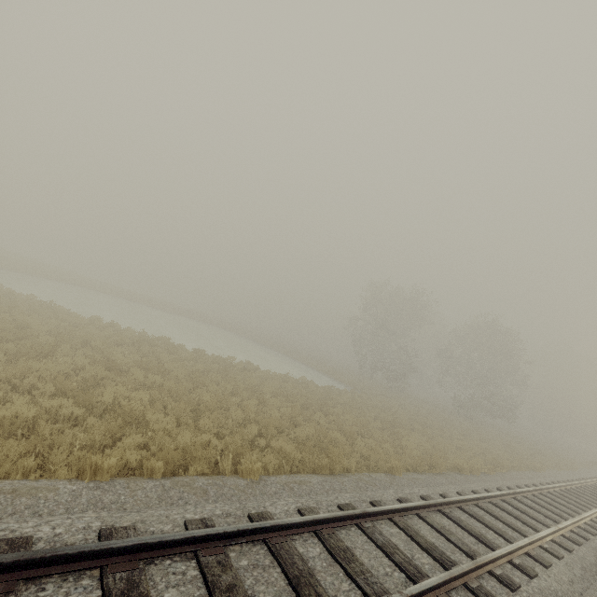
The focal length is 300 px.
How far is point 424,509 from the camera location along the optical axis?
7199 mm

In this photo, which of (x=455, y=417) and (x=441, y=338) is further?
(x=441, y=338)

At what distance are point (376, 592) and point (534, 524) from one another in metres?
7.75

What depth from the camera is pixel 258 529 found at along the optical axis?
14.5ft

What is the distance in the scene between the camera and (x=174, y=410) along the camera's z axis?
857 centimetres

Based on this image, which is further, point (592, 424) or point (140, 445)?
point (592, 424)

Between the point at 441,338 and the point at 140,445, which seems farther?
the point at 441,338

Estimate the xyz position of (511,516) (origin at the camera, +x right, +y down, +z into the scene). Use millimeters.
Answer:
(6371, 6510, 8922)

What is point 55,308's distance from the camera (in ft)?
54.2

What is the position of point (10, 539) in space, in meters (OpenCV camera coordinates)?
(-3.09, 2.59, 3.20)

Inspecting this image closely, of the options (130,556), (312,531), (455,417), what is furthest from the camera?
(455,417)

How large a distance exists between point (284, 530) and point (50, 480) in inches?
145

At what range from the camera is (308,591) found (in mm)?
3834

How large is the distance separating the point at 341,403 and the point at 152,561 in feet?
56.2

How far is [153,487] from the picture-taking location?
16.6ft

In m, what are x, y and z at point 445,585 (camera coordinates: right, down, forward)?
(2.36, 4.61, 4.79)

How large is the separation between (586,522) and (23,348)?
785 inches

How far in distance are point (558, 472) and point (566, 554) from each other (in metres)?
17.5

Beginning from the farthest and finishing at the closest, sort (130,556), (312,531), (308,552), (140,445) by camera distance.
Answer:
(140,445) > (312,531) > (308,552) > (130,556)

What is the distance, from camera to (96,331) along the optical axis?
577 inches
